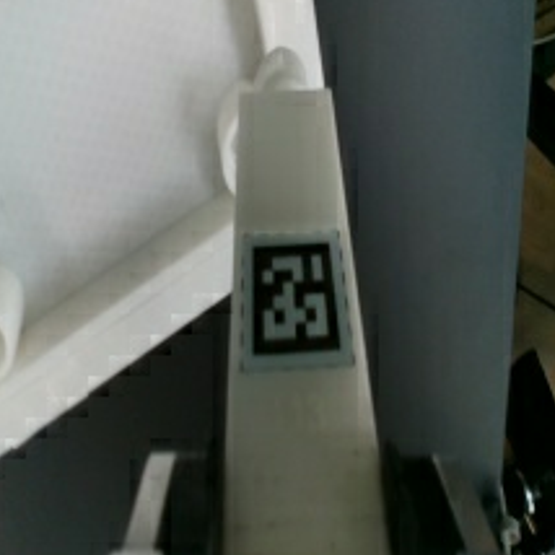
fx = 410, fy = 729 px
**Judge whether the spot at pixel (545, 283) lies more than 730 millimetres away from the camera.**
Yes

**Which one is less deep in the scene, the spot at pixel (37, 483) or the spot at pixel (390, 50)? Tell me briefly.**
the spot at pixel (390, 50)

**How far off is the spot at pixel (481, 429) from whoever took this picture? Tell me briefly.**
432 millimetres.

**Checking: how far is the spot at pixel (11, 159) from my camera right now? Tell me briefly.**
227 millimetres or so.

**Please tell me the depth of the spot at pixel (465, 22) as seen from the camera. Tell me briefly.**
About 270 millimetres.

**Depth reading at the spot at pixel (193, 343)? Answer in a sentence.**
I'd say 303 millimetres.

